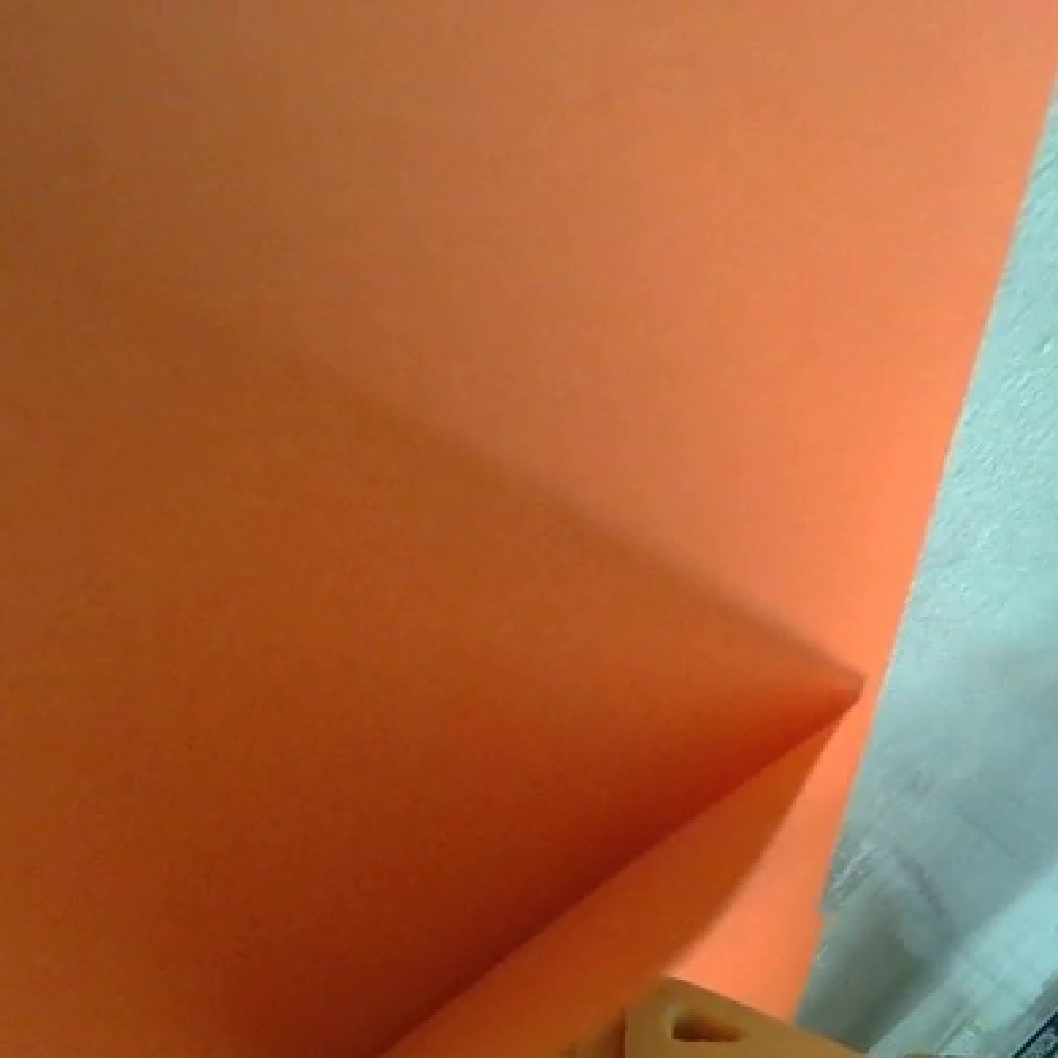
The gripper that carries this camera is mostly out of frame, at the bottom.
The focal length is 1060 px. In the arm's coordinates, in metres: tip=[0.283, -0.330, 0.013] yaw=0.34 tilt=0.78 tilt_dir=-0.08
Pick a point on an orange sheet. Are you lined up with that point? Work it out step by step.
Orange sheet: at (347, 450)
Going straight down, the gripper lands at: (598, 1010)
Offset right in the image ≈ -0.014 m
Offset up in the image ≈ 0.065 m
Image right, in the arm's axes = (cos(yaw), sin(yaw)) = (cos(0.34), sin(0.34)) = (0.943, 0.333)
Image up, in the arm's axes = (-sin(yaw), cos(yaw)) = (-0.333, 0.943)
Move = offset right × image right + offset up × image up = -0.014 × (0.943, 0.333) + 0.065 × (-0.333, 0.943) = (-0.035, 0.057) m
New position = tip + move = (0.283, -0.330) + (-0.035, 0.057) = (0.248, -0.273) m
Length of the move = √((-0.035)² + 0.057²) = 0.067 m
Lined up (within 0.02 m)? 0.067 ≥ 0.02, so no
